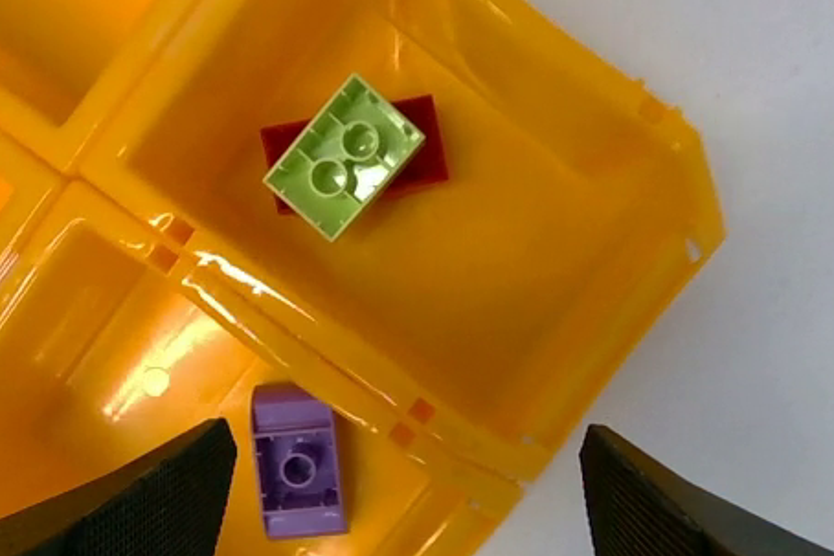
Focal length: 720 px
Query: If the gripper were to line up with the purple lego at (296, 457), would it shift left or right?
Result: left
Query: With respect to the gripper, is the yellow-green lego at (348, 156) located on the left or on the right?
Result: left
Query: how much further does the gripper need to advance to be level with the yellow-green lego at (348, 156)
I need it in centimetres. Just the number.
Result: 11.9
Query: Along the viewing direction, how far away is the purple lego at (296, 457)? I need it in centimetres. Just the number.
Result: 27.3
